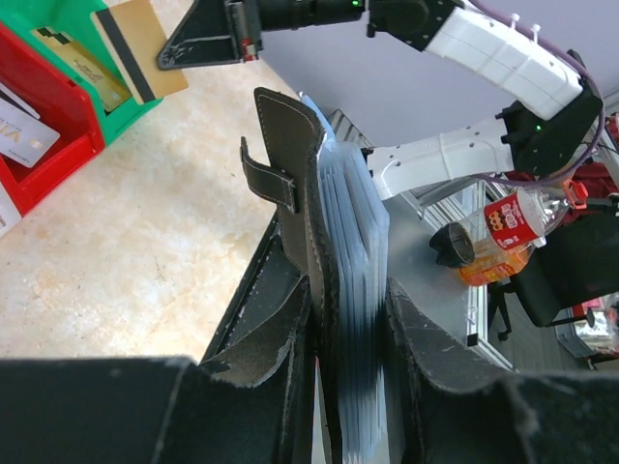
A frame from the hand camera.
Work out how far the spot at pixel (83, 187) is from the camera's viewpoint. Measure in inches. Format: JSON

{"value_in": 19.1}

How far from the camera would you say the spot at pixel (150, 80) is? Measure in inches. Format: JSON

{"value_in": 16.6}

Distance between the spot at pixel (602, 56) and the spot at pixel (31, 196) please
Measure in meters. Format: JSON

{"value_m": 0.864}

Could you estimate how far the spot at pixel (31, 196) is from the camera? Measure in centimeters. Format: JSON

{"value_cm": 41.0}

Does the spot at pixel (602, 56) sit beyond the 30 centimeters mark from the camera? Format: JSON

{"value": true}

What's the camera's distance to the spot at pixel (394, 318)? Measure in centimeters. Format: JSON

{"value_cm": 10.2}

